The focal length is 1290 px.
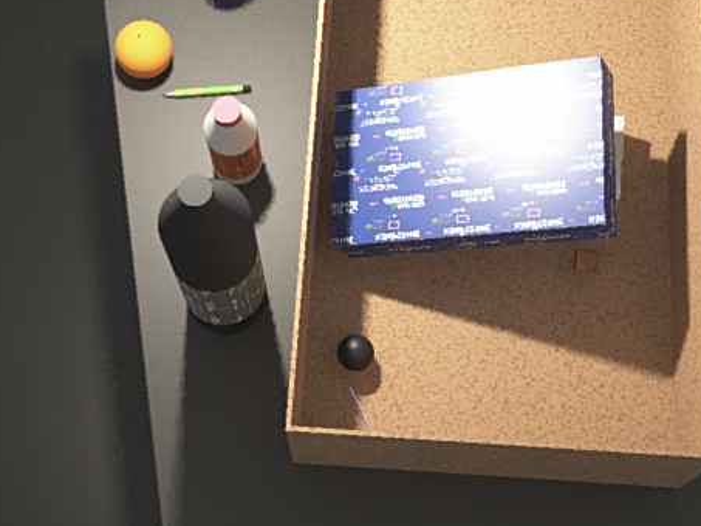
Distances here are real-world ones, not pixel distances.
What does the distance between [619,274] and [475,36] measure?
32.9 cm

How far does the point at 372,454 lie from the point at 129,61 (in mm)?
527

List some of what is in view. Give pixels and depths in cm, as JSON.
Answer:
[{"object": "bottle", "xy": [214, 254], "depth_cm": 116.7}, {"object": "ball", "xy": [355, 353], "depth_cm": 134.6}, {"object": "pen", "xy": [209, 90], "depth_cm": 148.1}]

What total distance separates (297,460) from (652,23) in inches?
25.95

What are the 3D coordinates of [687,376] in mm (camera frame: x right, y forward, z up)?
(342, 1315, -115)

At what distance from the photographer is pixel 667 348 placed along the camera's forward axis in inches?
54.65

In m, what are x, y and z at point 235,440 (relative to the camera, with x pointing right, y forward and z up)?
(-0.121, 1.359, -0.187)

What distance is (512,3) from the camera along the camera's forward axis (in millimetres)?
1523

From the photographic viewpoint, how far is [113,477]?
2111 mm

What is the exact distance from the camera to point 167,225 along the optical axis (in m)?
1.166

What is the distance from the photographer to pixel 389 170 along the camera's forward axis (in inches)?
53.78

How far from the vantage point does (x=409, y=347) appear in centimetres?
138.8

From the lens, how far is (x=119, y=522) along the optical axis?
2.088 metres

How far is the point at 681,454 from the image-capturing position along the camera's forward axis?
1184 millimetres

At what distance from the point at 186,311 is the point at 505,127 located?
0.397 m
